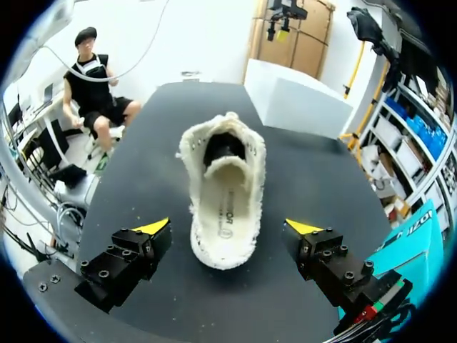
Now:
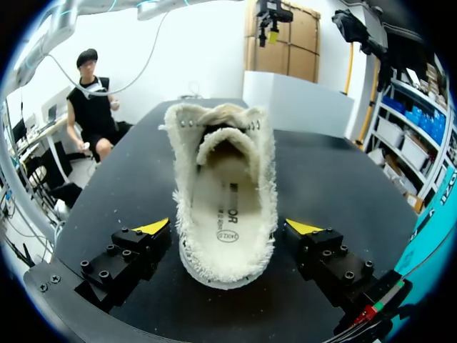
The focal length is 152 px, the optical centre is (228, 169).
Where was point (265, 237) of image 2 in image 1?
[250, 238]
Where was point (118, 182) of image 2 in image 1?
[131, 180]
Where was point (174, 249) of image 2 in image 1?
[185, 241]
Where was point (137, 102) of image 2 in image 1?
[137, 79]
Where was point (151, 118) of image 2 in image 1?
[154, 107]
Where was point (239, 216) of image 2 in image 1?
[234, 219]
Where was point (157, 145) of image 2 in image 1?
[162, 141]
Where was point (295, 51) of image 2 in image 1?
[303, 38]
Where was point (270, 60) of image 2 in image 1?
[276, 46]
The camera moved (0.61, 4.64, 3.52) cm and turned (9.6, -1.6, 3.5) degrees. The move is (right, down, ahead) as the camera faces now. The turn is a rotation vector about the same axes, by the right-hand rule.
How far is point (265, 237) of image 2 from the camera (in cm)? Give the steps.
Match in image 1: (250, 238)
Lens distortion: too large to triangulate
Depth by eye ≈ 8.9 cm
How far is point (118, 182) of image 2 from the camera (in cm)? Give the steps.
Match in image 1: (131, 180)
Lens distortion: too large to triangulate
Depth by eye ≈ 18.1 cm
